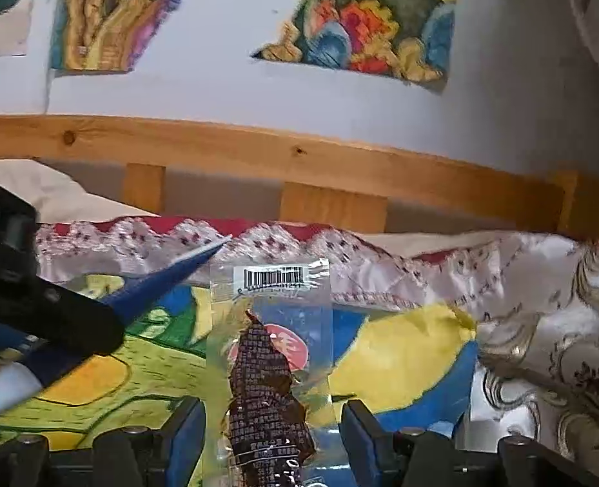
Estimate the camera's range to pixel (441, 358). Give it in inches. 12.5 inches
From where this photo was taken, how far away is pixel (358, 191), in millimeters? 534 millimeters
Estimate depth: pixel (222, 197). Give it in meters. 0.552 meters
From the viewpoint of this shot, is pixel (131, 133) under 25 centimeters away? no
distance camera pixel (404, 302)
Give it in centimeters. 41.8 centimeters
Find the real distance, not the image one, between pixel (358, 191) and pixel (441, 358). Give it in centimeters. 25.7 centimeters
